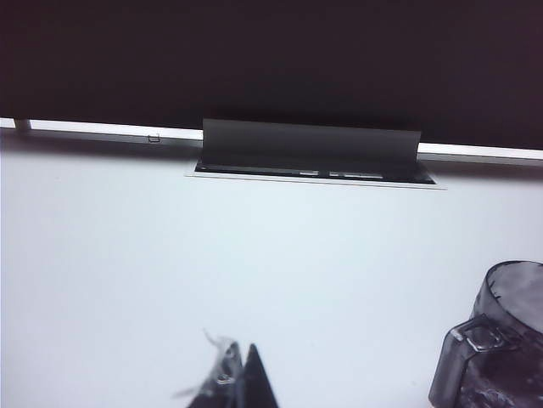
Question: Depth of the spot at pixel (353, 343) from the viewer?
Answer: Judging by eye, the spot at pixel (353, 343) is 305 millimetres from the camera.

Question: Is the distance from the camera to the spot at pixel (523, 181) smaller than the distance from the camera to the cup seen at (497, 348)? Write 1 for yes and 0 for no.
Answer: 0

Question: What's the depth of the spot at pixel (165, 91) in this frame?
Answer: Seen from the camera, the spot at pixel (165, 91) lies at a depth of 613 millimetres.

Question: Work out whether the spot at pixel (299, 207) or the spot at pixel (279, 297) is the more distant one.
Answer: Comparing the spot at pixel (279, 297) and the spot at pixel (299, 207), the more distant object is the spot at pixel (299, 207).

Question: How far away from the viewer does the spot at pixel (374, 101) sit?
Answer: Measured from the camera, the spot at pixel (374, 101) is 632 millimetres away.

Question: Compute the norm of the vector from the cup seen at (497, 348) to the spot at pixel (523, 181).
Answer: The spot at pixel (523, 181) lies at a distance from the cup seen at (497, 348) of about 518 millimetres.

